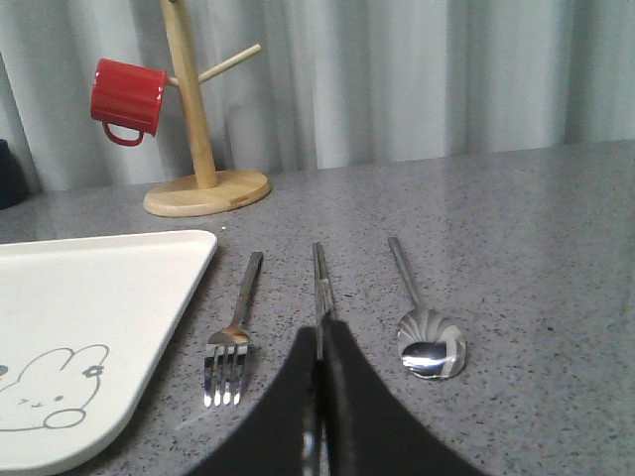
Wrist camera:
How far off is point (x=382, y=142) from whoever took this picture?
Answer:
I'd say 66.4cm.
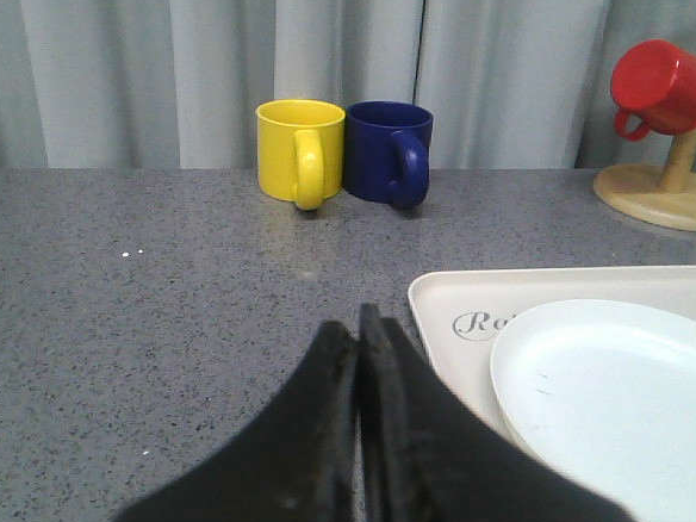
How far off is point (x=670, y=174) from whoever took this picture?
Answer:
I'd say 60.2cm.
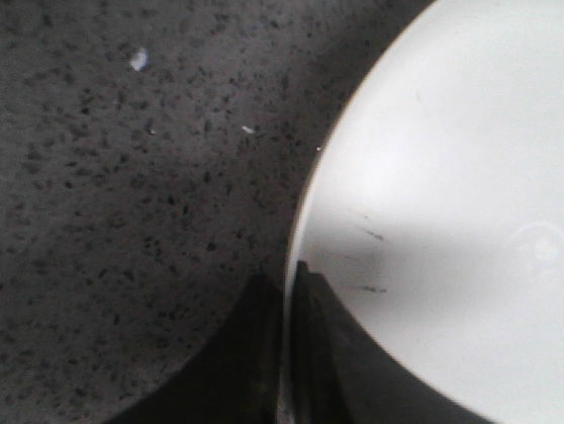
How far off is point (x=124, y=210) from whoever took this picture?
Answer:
I'd say 13.4cm.
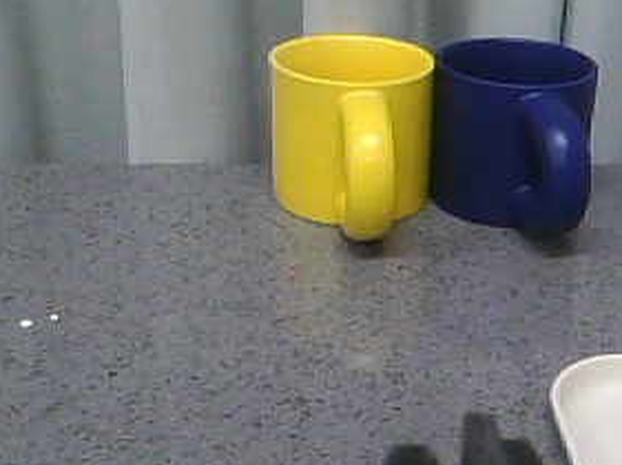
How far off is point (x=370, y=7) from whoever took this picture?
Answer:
I'd say 62.9cm.
